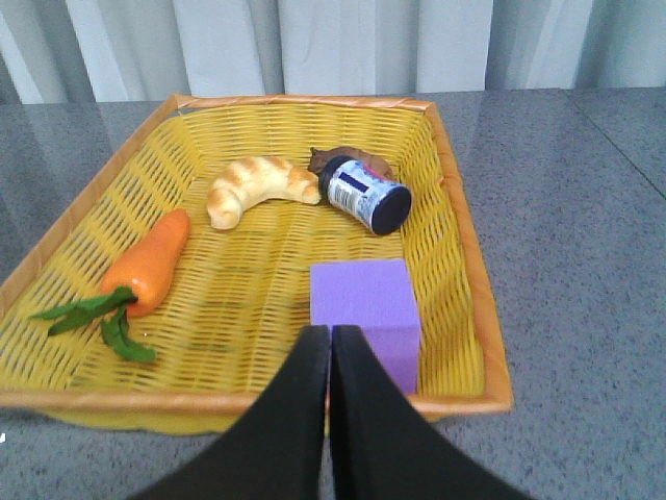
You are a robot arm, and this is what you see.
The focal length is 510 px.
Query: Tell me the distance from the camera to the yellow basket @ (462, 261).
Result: 34 cm
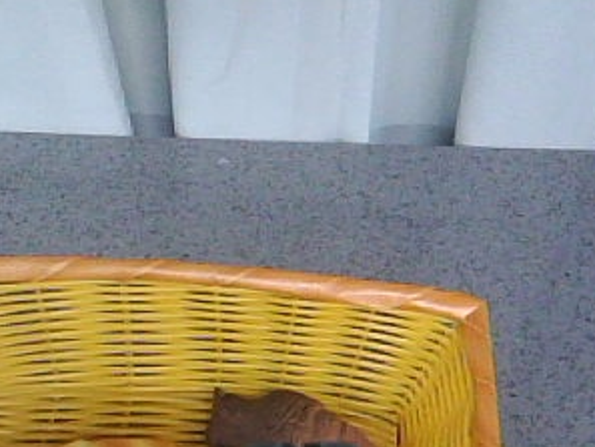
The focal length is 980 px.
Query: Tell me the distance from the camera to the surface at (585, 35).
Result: 57 cm
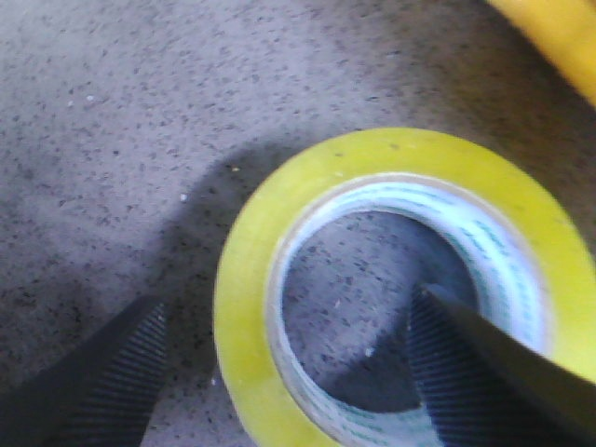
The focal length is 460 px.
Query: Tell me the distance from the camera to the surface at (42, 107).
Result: 21 cm
